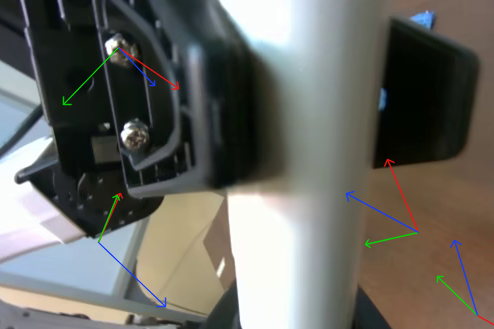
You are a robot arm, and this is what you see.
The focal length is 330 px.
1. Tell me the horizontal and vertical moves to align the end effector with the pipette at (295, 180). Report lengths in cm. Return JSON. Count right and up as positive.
{"right_cm": 0.1, "up_cm": 5.1}
